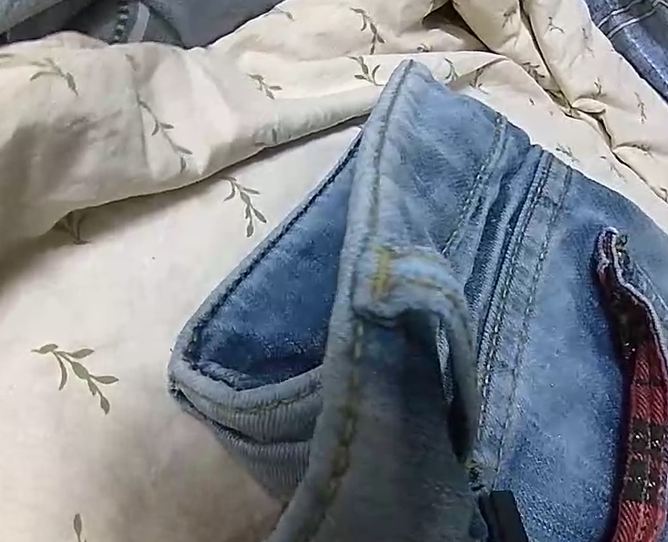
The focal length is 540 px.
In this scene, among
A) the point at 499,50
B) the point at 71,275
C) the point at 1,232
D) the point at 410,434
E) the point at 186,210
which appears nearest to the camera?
the point at 410,434

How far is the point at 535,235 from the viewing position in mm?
142

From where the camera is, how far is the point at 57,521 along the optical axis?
10.5 centimetres

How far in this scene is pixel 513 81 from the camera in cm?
31.8

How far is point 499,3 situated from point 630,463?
0.899 feet

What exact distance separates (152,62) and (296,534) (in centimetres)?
15.3

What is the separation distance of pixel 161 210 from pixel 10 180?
57 mm

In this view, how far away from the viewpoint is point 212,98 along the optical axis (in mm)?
175

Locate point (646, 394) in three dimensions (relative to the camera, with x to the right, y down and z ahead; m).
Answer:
(0.090, 0.033, 0.133)

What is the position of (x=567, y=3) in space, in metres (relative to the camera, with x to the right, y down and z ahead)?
(0.165, -0.214, 0.347)

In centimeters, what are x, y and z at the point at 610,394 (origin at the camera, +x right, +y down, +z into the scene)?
(7.7, 3.3, 13.3)

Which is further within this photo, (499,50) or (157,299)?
(499,50)

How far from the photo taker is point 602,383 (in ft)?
0.43

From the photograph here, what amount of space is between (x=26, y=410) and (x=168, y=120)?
9.5 cm

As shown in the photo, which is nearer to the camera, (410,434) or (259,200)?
(410,434)

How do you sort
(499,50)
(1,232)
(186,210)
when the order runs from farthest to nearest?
(499,50)
(186,210)
(1,232)

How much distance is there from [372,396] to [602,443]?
0.299 feet

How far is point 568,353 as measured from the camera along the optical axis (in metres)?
0.13

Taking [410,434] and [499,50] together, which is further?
[499,50]

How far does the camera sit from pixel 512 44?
1.039 ft

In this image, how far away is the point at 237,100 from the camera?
0.602 feet

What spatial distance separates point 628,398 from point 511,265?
5.3 cm

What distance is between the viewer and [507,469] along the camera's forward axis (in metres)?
0.11
